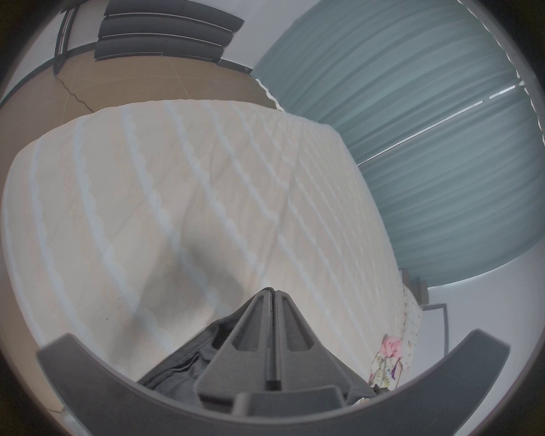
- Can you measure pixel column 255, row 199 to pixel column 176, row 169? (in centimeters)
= 13.6
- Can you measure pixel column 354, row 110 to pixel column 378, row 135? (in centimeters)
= 31.4
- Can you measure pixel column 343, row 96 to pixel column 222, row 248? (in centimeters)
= 161.9
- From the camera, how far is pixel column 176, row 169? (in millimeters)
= 183
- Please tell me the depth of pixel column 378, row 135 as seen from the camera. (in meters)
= 1.012
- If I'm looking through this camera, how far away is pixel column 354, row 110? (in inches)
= 41.3
